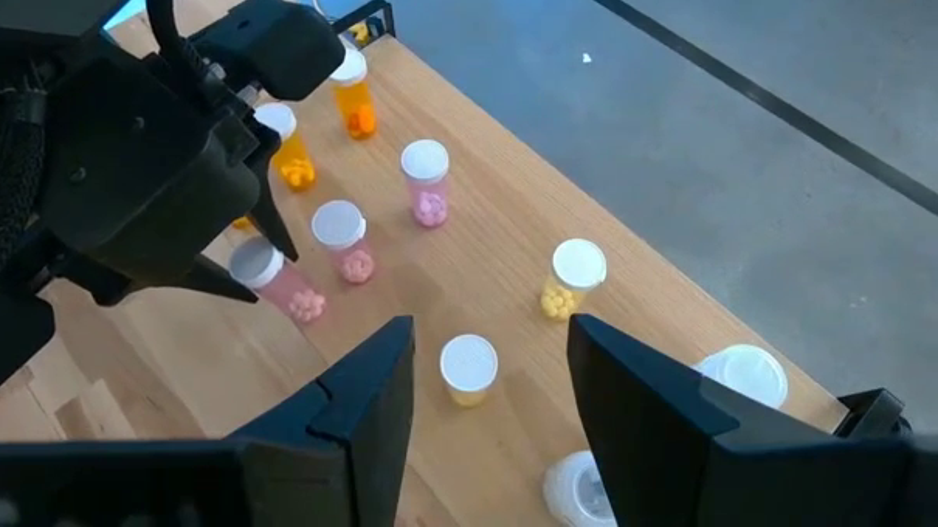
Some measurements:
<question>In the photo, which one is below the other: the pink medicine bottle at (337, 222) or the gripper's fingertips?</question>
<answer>the gripper's fingertips</answer>
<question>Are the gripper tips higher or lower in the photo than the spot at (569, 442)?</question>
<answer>higher</answer>
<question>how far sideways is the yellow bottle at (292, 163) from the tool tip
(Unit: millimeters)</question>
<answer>left by 115 mm</answer>
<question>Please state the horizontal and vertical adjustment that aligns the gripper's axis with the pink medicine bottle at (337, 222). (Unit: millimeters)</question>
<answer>left by 71 mm, down by 24 mm</answer>
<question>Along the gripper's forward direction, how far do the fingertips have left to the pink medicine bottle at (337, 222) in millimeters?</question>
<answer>154 mm</answer>
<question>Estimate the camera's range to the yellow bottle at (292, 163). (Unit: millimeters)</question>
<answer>327 mm</answer>
